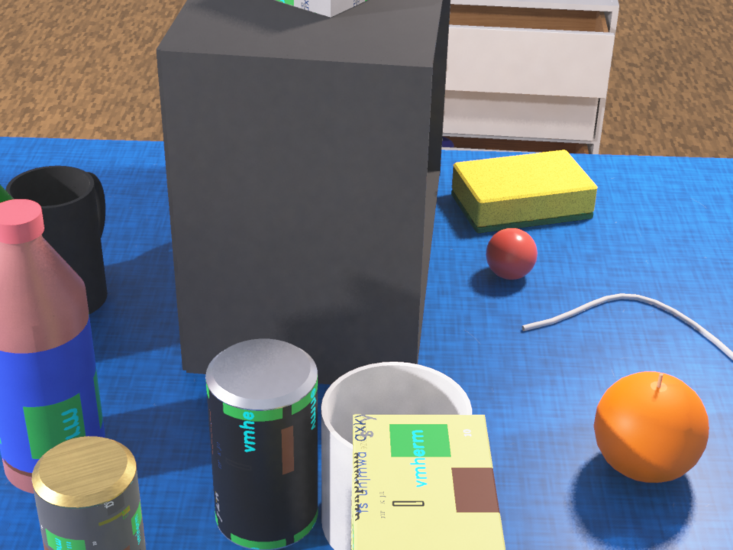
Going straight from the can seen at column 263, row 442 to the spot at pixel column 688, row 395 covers 28 cm.
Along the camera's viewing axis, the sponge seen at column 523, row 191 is 107 cm out.
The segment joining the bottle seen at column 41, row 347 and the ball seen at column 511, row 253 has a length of 41 cm.
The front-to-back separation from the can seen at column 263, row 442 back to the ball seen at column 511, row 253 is 29 cm.
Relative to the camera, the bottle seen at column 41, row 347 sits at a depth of 73 cm.
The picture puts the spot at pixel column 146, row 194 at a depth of 113 cm.
